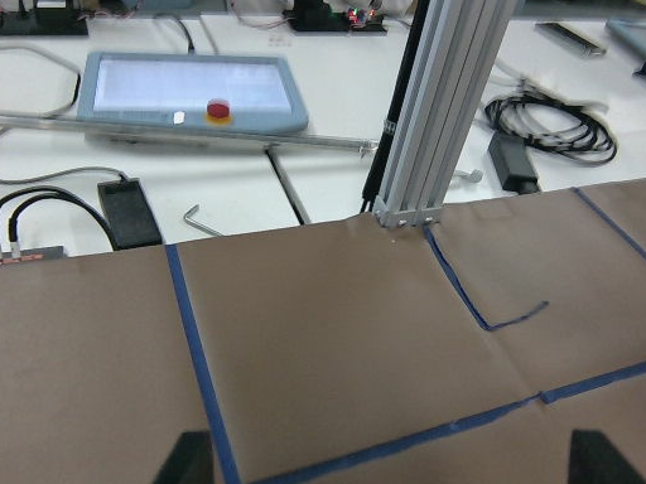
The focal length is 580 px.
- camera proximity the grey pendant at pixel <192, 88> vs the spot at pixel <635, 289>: spot at pixel <635, 289>
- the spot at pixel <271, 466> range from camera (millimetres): 397
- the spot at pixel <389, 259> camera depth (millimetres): 559
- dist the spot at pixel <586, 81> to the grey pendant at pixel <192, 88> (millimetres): 778
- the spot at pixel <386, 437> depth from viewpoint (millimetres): 424
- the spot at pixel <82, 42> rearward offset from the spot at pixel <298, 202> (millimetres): 207
